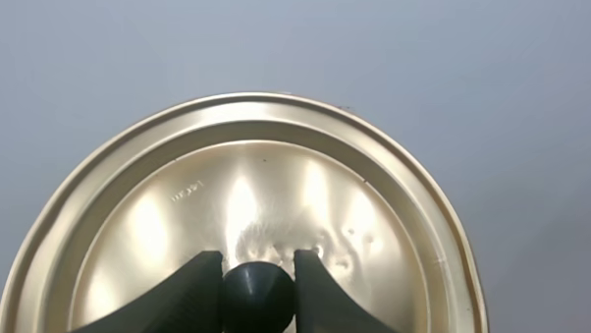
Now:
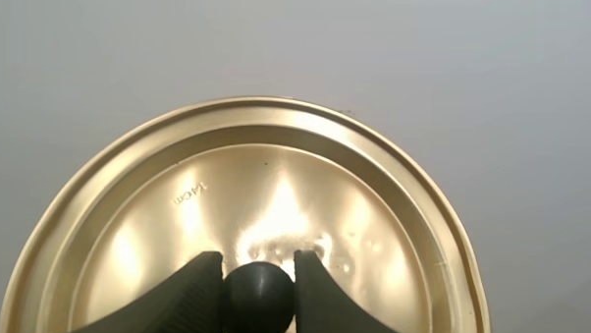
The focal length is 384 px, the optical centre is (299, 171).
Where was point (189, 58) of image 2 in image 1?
[71, 50]
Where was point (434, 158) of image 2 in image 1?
[398, 81]
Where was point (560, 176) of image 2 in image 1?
[545, 58]
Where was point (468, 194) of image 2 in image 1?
[449, 110]
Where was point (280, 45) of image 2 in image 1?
[175, 2]
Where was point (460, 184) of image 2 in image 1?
[437, 102]
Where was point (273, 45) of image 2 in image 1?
[167, 4]
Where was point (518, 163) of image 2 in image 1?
[495, 58]
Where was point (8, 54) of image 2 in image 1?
out of view
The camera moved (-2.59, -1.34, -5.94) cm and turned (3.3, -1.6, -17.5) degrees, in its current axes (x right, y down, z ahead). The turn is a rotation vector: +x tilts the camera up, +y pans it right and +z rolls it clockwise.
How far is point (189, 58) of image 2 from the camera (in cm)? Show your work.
In image 1: (71, 50)
Lens distortion: small
Corrected for the turn = (71, 50) rotated by (-3.3, 1.6, 17.5) degrees = (131, 16)
Shift in x = 131 - 189 = -58 px
Pixels from centre = 131 - 299 = -168 px
Depth = (focal length * move right - pixels from centre * move ahead) / shift = (384 * (-2.59) - (-168) * (-5.94)) / (-58) = (-994.56 - 997.92) / (-58) = -1992.48 / (-58) = 34.4 cm
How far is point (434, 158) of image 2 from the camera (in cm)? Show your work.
In image 1: (398, 81)
Lens distortion: small
Corrected for the turn = (398, 81) rotated by (-3.3, 1.6, 17.5) degrees = (428, 138)
Shift in y = 138 - 158 = -20 px
Pixels from centre = 138 - 171 = -33 px
Depth = (focal length * move down - pixels from centre * move ahead) / shift = (384 * (-1.34) - (-33) * (-5.94)) / (-20) = (-514.56 - 196.02) / (-20) = -710.58 / (-20) = 35.5 cm
